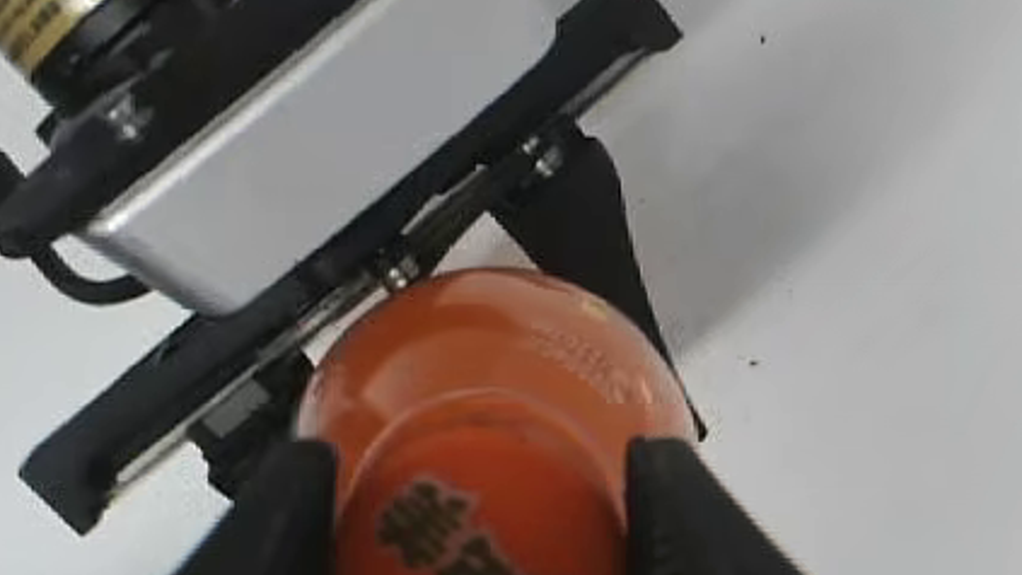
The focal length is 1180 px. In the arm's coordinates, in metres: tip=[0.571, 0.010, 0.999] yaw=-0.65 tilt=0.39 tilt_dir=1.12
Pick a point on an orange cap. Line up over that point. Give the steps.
Orange cap: pixel (472, 561)
Where the gripper would land: (484, 532)
Error right in the image ≈ -0.001 m
Error up in the image ≈ 0.001 m
Image right, in the arm's axes = (cos(yaw), sin(yaw)) = (cos(-0.65), sin(-0.65)) = (0.796, -0.605)
Image up, in the arm's axes = (-sin(yaw), cos(yaw)) = (0.605, 0.796)
Move = error right * image right + error up * image up = -0.001 * (0.796, -0.605) + 0.001 * (0.605, 0.796) = (0.000, 0.001) m
Target = tip + move = (0.571, 0.010) + (0.000, 0.001) = (0.571, 0.011) m
Distance to move = sqrt(0.000^2 + 0.001^2) = 0.001 m
Lined up already (within 0.02 m)? 0.001 < 0.02, so yes
